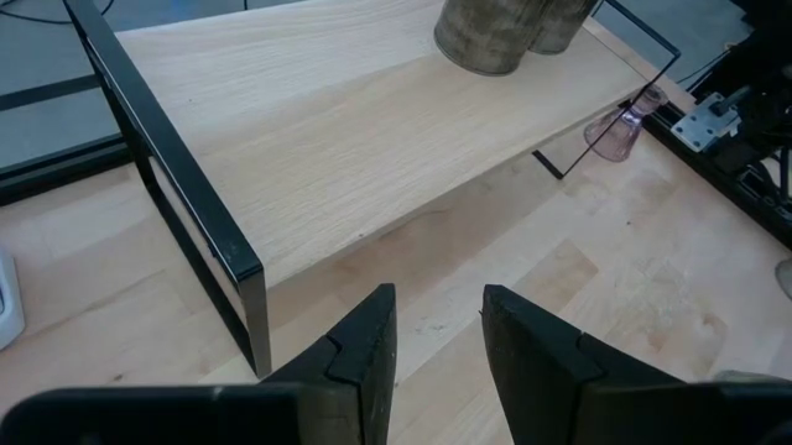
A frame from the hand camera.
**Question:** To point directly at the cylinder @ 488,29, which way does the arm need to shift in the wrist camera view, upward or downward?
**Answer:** Up.

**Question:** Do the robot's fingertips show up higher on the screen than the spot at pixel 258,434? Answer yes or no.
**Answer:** Yes.

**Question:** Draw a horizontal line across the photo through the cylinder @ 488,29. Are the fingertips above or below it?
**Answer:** Below.

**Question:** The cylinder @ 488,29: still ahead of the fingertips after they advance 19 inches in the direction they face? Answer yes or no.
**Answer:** No.

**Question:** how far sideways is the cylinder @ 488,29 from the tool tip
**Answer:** Right by 2.1 inches.

